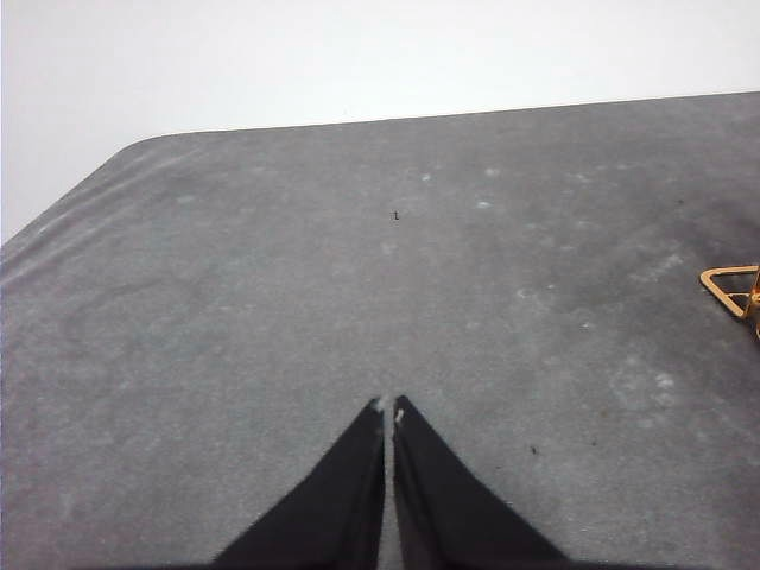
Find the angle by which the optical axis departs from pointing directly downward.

56 deg

